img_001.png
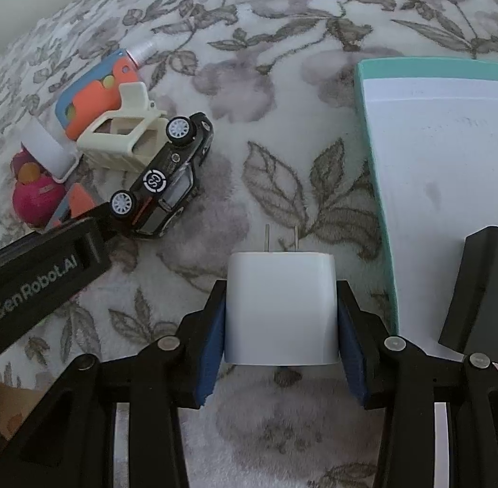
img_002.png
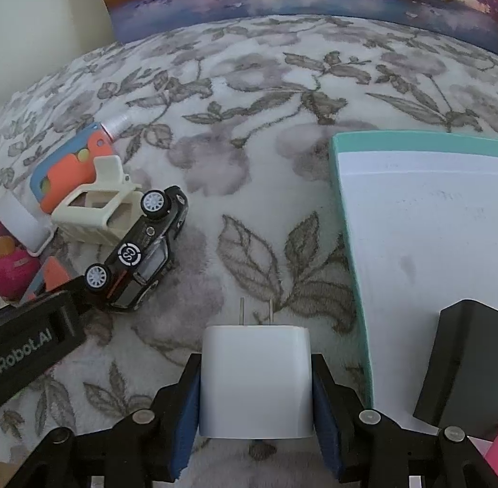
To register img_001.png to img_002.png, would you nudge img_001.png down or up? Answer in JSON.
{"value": "down"}
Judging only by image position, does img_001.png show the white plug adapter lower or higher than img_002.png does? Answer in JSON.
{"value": "higher"}
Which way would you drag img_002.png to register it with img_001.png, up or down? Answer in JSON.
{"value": "up"}
